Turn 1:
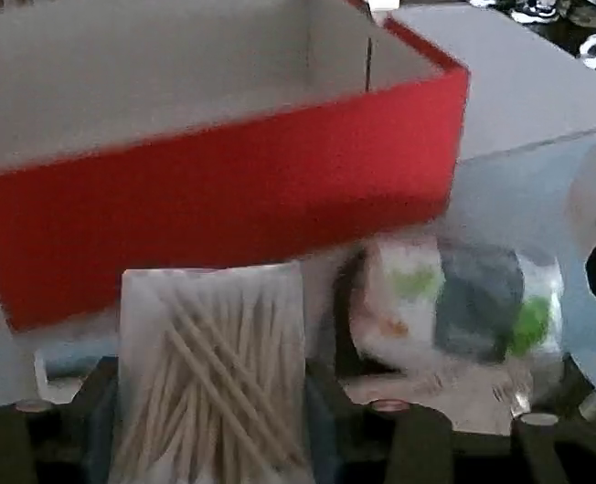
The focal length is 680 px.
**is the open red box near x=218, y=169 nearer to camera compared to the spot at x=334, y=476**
No

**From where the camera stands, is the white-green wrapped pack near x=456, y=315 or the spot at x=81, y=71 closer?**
The white-green wrapped pack near x=456, y=315

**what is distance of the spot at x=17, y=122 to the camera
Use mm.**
Approximately 481 mm

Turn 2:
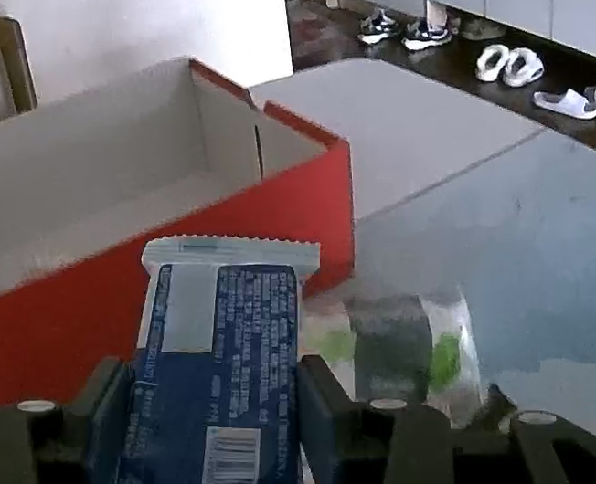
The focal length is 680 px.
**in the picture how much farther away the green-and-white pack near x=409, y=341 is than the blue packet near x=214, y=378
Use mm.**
Approximately 219 mm

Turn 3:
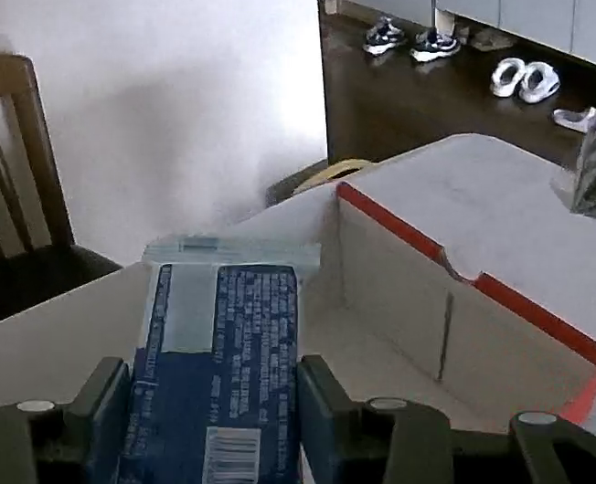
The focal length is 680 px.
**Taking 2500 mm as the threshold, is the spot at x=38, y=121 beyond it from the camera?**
No

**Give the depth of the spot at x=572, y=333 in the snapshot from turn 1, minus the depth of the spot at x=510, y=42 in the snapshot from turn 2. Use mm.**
-2188 mm

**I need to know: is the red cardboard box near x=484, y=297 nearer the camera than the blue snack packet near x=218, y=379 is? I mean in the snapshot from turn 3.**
No

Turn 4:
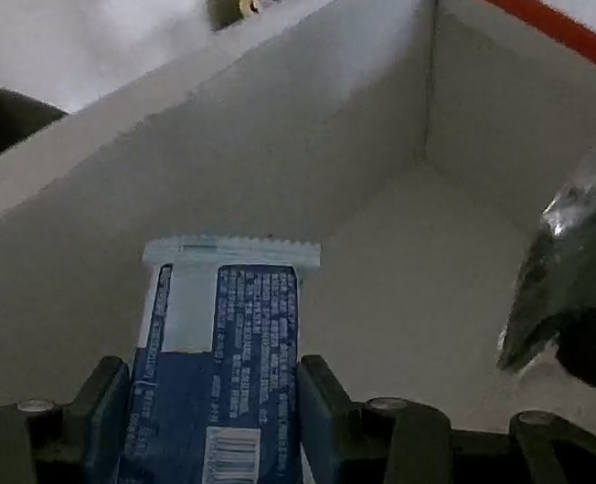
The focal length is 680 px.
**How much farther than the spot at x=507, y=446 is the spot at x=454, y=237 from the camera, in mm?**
Approximately 189 mm

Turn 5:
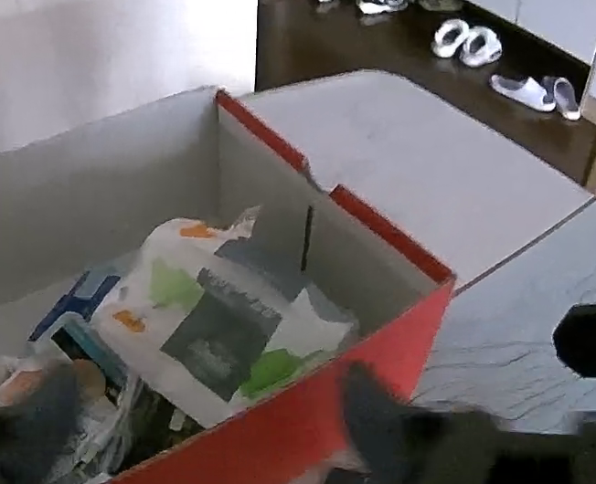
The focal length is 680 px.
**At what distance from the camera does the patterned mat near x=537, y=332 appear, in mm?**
Approximately 442 mm

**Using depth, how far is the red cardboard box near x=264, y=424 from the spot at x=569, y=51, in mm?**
Approximately 2145 mm

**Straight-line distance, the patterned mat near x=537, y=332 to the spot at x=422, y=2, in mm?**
Approximately 2407 mm

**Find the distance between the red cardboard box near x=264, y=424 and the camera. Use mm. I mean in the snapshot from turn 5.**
Approximately 270 mm

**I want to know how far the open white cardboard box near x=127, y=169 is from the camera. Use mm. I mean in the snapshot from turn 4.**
Approximately 175 mm

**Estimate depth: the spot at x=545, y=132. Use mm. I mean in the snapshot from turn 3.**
Approximately 2128 mm

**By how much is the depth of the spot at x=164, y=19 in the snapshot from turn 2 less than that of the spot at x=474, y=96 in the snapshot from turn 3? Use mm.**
1034 mm

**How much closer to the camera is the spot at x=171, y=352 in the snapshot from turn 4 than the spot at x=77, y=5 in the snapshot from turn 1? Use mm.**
295 mm

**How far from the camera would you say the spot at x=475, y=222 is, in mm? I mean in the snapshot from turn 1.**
Approximately 441 mm

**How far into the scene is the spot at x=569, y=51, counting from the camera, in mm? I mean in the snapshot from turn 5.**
Approximately 2079 mm

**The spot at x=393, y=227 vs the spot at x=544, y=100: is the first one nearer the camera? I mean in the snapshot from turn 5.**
Yes

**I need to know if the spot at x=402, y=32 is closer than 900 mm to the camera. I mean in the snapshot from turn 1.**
Yes

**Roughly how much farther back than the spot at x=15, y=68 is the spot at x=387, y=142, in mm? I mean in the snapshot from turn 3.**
Approximately 1211 mm

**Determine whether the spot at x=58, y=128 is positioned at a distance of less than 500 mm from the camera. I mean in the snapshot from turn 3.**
No

